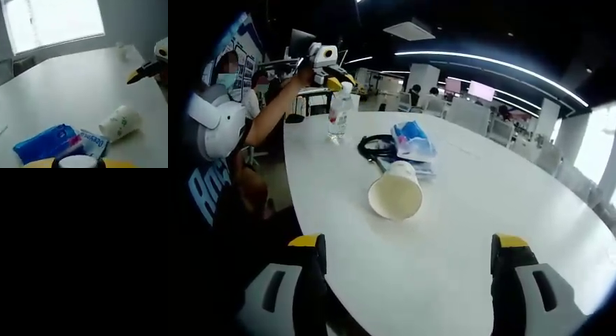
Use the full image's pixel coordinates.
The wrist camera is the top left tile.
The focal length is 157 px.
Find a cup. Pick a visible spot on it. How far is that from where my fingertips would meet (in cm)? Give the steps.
Where the fingertips would meet: pixel (80, 147), depth: about 12.4 cm
Cup: pixel (119, 122), depth: about 34.3 cm
Forward = object depth - fingertip depth = 34.3 - 12.4 = 21.9 cm
Right of the fingertips: about 8.4 cm
Down from the fingertips: about 3.1 cm
Total distance = sqrt(forward^2 + right^2 + down^2) = sqrt(21.9^2 + 8.4^2 + 3.1^2) = 23.7 cm
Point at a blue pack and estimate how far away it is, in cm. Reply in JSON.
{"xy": [46, 143], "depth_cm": 29.0}
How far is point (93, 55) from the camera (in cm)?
152.0
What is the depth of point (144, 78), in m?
0.691
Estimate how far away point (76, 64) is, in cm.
131.8
